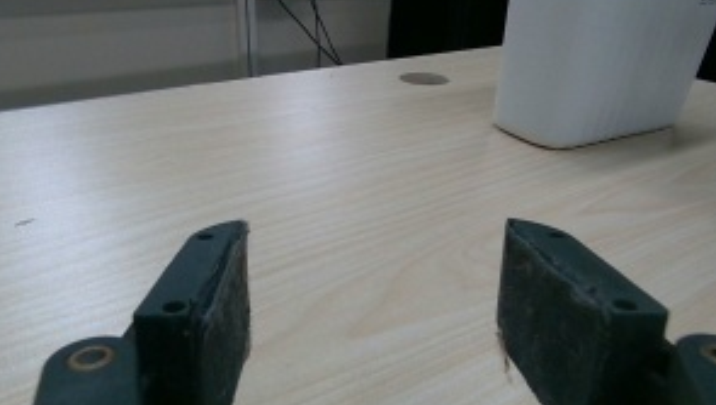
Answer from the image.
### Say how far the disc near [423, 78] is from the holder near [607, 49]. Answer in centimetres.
21.0 centimetres

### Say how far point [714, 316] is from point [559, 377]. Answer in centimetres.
17.1 centimetres

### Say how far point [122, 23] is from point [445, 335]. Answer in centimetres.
146.4 centimetres

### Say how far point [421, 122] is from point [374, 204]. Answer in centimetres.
14.3 centimetres

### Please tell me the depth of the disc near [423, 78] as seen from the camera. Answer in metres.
0.521 metres

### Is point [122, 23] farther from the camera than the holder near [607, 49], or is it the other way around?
point [122, 23]

